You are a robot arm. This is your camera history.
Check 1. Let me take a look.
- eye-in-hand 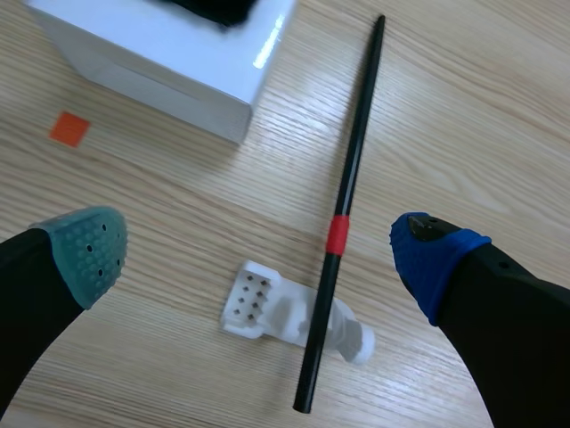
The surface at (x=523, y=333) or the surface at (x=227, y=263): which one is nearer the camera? the surface at (x=523, y=333)
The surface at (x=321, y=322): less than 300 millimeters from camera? yes
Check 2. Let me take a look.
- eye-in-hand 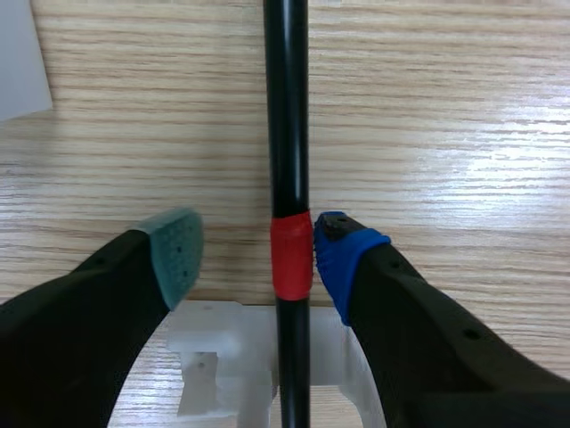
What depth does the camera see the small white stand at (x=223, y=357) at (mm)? approximately 131 millimeters
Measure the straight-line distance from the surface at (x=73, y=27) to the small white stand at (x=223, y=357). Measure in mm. approximately 121 millimeters
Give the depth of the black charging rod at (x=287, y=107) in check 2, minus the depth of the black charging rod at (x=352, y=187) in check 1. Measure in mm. -171 millimeters
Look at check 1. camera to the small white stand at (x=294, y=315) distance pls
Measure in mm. approximately 234 millimeters
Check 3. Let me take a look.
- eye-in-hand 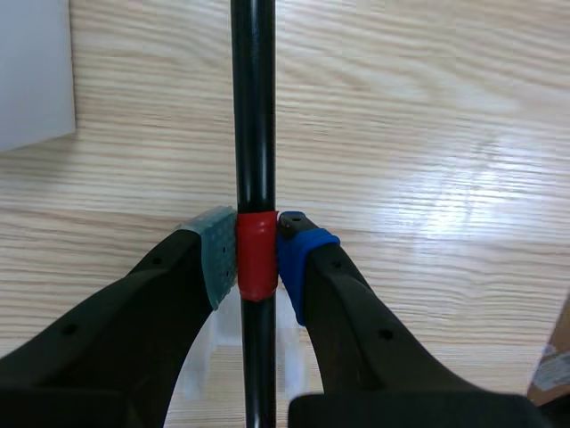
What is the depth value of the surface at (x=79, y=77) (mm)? approximately 165 millimeters
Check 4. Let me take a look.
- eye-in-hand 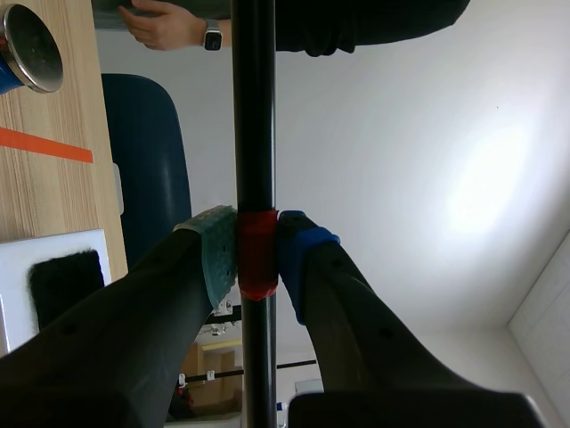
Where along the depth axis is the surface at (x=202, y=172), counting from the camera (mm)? approximately 1359 millimeters
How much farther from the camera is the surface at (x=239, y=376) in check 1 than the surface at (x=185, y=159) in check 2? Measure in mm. 121 millimeters
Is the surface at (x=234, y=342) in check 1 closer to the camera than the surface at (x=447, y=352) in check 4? yes
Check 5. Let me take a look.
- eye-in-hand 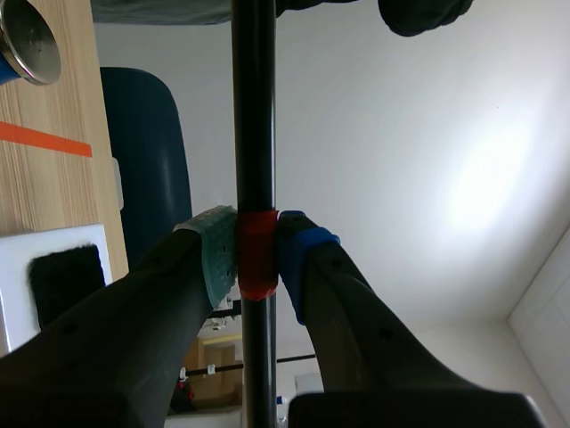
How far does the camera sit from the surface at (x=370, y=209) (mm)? approximately 1605 millimeters
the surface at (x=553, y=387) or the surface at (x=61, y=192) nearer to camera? the surface at (x=61, y=192)
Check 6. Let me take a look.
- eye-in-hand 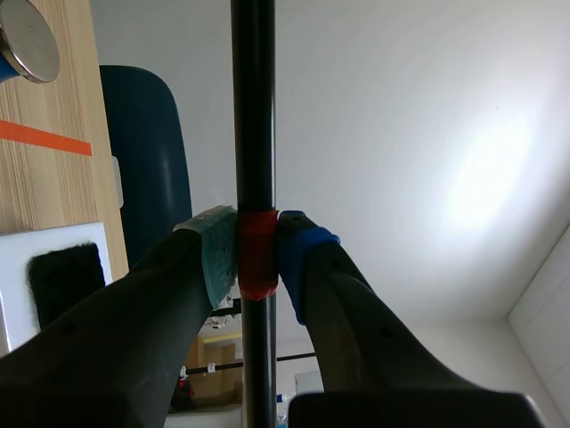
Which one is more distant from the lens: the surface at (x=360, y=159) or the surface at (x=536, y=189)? the surface at (x=536, y=189)
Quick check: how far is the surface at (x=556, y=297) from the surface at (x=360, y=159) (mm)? approximately 1606 millimeters
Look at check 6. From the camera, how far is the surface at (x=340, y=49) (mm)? approximately 1152 millimeters
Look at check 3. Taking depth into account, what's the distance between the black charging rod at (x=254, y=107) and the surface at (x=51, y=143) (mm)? approximately 133 millimeters
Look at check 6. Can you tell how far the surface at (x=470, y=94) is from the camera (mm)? approximately 1317 millimeters
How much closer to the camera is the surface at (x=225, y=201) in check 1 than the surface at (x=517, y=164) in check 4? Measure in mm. 1300 millimeters
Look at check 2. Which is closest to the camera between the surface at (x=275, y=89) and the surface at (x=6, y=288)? the surface at (x=275, y=89)
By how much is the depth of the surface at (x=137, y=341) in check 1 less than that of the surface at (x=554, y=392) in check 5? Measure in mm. 1877 millimeters
